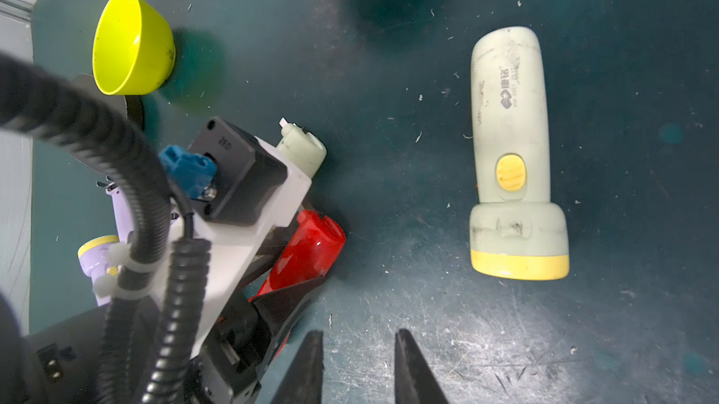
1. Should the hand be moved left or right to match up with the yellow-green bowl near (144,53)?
Left
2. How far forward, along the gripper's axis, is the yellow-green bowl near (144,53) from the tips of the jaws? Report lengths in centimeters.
28.5 cm
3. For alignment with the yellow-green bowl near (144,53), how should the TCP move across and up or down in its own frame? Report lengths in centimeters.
Left by 23.2 cm, then up by 5.4 cm
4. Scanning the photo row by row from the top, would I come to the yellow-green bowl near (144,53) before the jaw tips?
Yes
